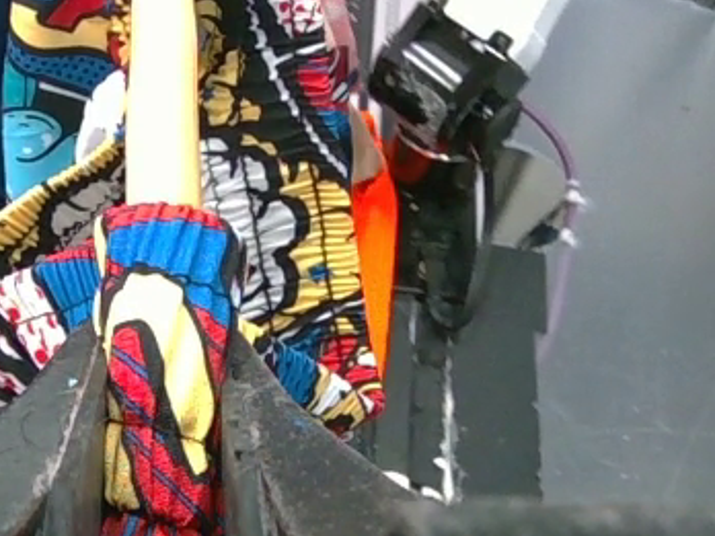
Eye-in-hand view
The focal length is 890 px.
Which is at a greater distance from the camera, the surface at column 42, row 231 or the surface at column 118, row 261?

surface at column 42, row 231

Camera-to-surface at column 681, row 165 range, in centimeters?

71.1

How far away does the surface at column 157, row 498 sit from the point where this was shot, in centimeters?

10.4

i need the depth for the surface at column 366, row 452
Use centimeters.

54.9

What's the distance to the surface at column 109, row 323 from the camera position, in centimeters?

11.5

